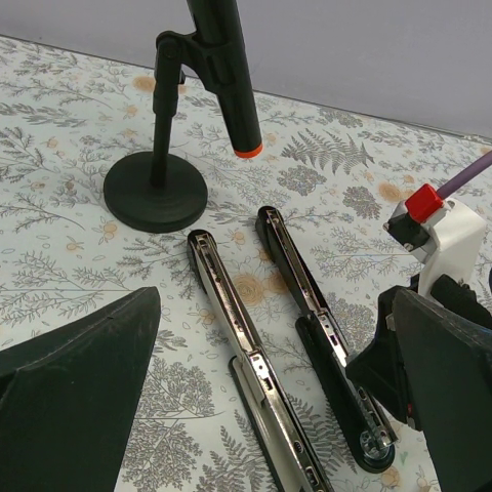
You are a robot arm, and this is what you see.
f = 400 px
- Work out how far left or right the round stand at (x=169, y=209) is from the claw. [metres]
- Left 0.122 m.
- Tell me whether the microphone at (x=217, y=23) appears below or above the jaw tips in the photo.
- Above.
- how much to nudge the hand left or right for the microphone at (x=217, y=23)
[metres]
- Left 0.049 m.
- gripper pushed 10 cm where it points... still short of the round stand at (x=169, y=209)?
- Yep.
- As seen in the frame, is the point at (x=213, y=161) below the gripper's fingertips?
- Nope.
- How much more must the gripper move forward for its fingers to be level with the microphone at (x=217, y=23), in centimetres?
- Approx. 24.7 cm.
